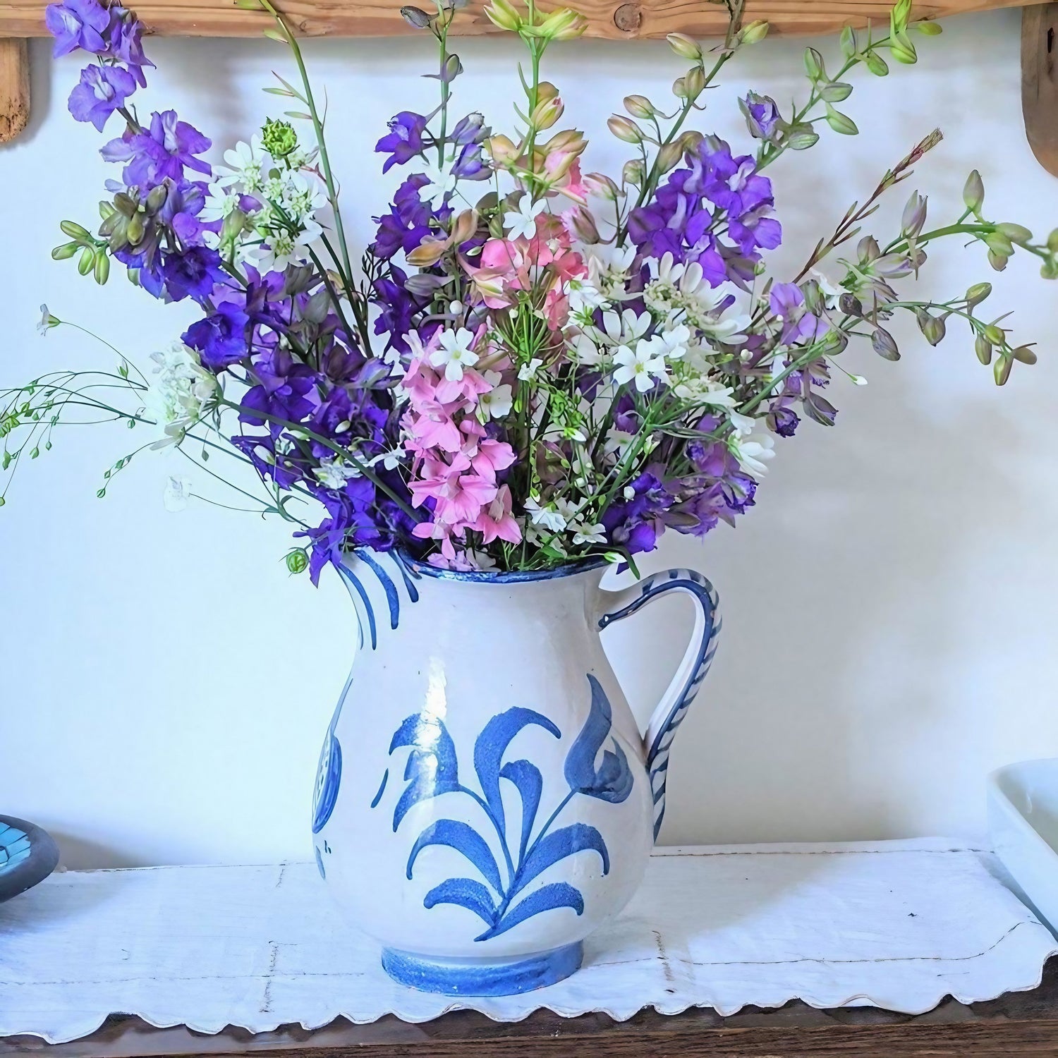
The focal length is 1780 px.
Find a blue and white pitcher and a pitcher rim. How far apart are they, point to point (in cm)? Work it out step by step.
Blue and white pitcher: at (493, 767), depth: about 88.8 cm
Pitcher rim: at (494, 575), depth: about 87.9 cm
Difference in the image plane: about 9.6 cm
Depth difference = 88.8 - 87.9 = 0.9 cm
Distance = sqrt(difference in the image plane^2 + depth difference^2) = sqrt(9.6^2 + 0.9^2) = 9.6 cm
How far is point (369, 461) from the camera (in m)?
0.874
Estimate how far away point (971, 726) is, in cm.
116.0
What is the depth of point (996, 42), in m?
1.091
